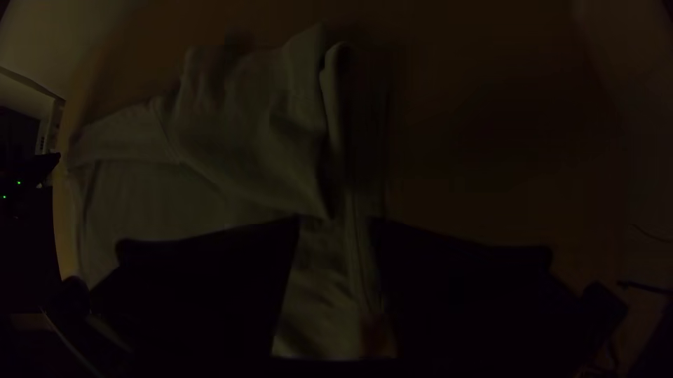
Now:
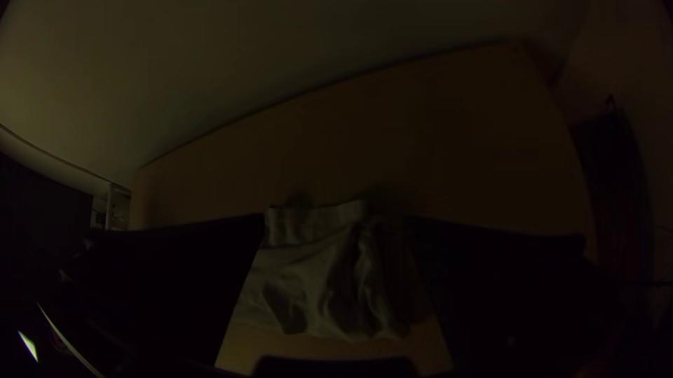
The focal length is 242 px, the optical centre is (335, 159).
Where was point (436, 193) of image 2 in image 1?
[438, 45]
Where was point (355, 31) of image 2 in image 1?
out of view
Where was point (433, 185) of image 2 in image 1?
[434, 35]
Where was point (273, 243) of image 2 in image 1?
[181, 103]
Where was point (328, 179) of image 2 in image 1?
[278, 19]
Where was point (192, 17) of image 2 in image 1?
out of view
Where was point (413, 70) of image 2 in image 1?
out of view
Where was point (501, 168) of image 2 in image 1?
[523, 44]
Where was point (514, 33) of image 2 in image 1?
out of view
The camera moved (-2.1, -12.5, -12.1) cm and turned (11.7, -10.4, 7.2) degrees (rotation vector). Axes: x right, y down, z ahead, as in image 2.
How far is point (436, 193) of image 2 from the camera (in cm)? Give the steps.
Match in image 1: (438, 45)
Lens distortion: too large to triangulate
Depth ≈ 30.7 cm
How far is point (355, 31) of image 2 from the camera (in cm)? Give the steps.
Match in image 1: out of view, so can't triangulate
Depth ≈ 35.7 cm
